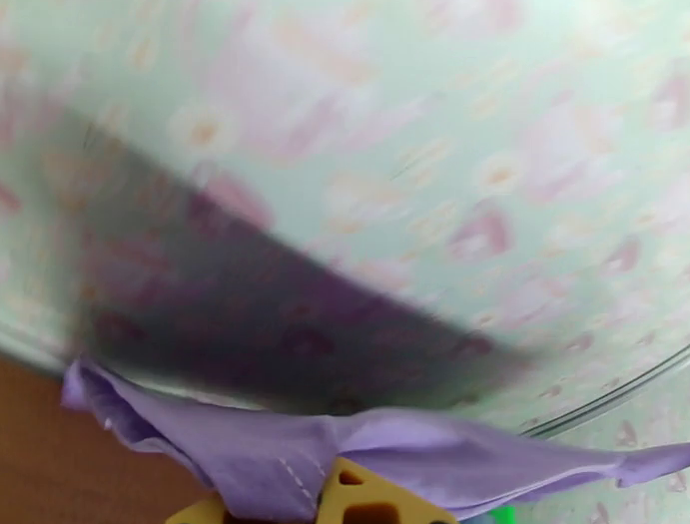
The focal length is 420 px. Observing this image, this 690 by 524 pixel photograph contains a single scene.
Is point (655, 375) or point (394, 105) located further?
point (655, 375)

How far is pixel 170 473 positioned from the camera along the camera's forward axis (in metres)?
0.41

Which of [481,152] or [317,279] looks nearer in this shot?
[481,152]

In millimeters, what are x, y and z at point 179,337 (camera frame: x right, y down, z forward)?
(-160, 74, 382)

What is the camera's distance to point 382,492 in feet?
0.23

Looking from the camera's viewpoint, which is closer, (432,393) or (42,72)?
(42,72)

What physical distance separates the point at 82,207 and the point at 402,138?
0.697 ft

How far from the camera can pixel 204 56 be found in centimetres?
17.9

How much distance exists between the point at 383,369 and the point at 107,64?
413 mm

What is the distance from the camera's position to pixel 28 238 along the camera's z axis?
254 millimetres

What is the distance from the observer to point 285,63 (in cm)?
18.9

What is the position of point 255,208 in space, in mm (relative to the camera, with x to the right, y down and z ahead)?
(-57, -34, 263)

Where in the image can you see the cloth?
[405,450]

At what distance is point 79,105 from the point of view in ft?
0.60

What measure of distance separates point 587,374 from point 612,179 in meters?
0.48

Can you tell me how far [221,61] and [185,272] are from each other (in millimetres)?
174

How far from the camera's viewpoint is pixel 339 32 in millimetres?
178

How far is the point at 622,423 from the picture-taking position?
71.8cm
